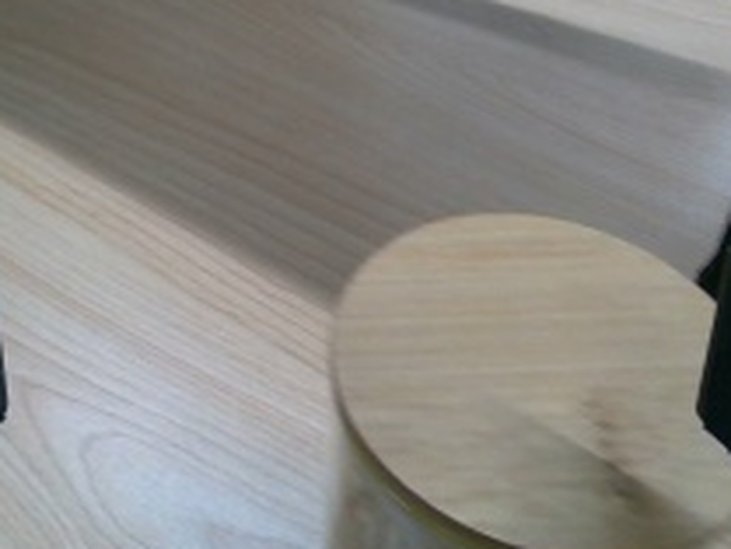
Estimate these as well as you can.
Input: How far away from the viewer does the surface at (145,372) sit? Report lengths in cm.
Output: approximately 22 cm
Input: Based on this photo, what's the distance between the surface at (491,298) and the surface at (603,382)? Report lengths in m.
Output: approximately 0.02 m
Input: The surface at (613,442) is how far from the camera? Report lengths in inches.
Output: approximately 5 in
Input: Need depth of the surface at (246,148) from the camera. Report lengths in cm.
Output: approximately 30 cm
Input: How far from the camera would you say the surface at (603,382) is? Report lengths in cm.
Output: approximately 12 cm
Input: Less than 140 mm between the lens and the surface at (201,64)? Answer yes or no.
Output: no
